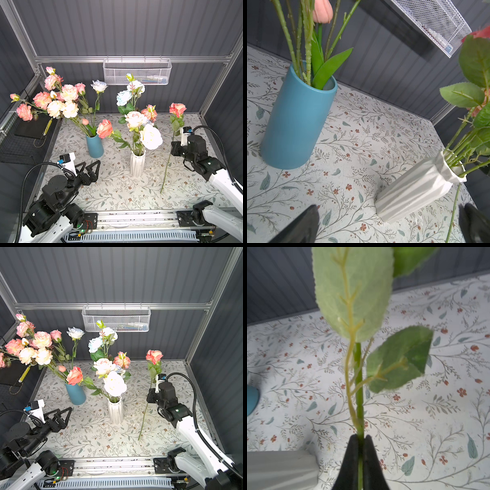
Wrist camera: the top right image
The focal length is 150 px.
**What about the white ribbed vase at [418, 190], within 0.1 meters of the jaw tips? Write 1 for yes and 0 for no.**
0

